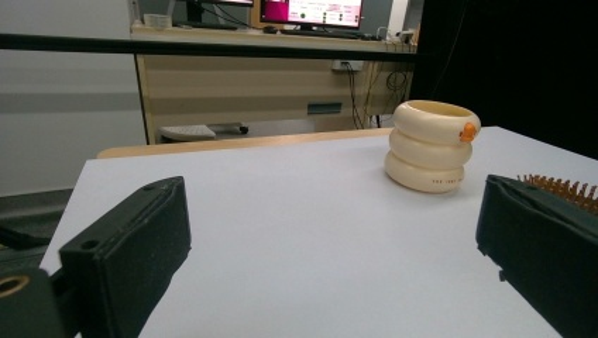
Of the two, point (240,283) and point (437,28), which one is farther back?
1. point (240,283) 2. point (437,28)
2. point (437,28)
How far back from the lens is point (254,68)?
1. 240.4cm 2. 145.3cm
2. 145.3cm
Where along the depth axis is point (271,47), counting from the camera?
1. 960.5cm 2. 229.8cm 3. 112.4cm 4. 469.9cm
3. 112.4cm
Estimate how far from the lens point (37,62) is.
1. 31.8cm 2. 111.4cm 3. 48.3cm 4. 73.3cm
2. 111.4cm
Is point (271,19) nearer the camera than point (10,244) is?
1. Yes 2. No
2. No
How far is point (254,68) to point (437,28)?
1. 56.2cm 2. 36.2cm 3. 87.3cm 4. 23.3cm
3. 87.3cm
Using depth, how far is point (271,47) from point (240,283)?
1. 26.8cm 2. 66.3cm 3. 104.2cm 4. 42.2cm
3. 104.2cm
